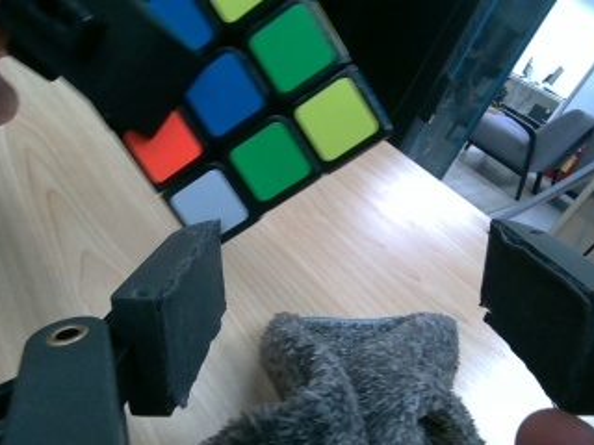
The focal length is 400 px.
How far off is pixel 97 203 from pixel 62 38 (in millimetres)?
197

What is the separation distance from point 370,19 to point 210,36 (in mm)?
1482

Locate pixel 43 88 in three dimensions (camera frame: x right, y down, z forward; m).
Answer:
(-0.216, -0.115, 0.355)

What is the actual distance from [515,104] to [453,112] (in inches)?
123.72

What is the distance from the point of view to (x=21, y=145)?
282 mm

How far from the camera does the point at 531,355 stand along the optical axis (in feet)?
0.255

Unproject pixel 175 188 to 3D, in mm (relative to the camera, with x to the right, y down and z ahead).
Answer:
(-30, -8, 101)

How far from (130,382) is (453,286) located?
0.320 meters

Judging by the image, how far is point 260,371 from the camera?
0.206 meters

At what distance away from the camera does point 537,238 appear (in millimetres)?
82

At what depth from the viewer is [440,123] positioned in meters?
1.818

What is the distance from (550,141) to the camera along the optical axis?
3.023 m

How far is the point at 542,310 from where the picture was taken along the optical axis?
0.074m

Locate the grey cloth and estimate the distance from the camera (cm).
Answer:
(364,384), 14.0 cm

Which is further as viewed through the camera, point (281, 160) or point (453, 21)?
point (453, 21)

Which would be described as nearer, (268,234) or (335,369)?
(335,369)

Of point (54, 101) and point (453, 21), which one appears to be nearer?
point (54, 101)

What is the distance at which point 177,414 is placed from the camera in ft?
0.571
